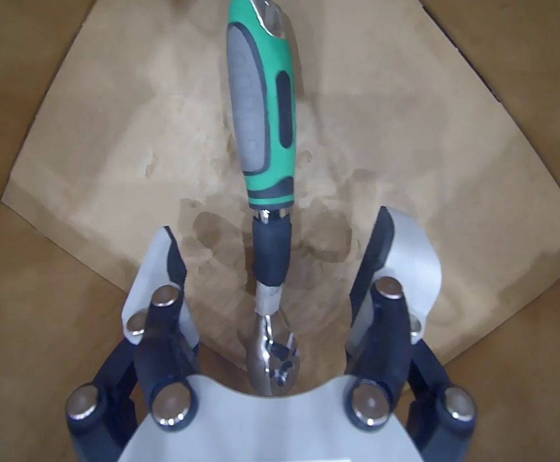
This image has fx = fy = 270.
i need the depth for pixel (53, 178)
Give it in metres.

Around 0.144 metres.

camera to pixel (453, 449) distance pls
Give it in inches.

Estimated at 2.7 inches.

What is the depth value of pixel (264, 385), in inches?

It's 5.6 inches away.

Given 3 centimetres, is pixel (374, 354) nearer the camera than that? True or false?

false

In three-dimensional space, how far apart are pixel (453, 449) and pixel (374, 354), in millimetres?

It's about 32 millimetres.

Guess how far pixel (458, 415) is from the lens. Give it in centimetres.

Pixel (458, 415) sits about 7.0 centimetres away.

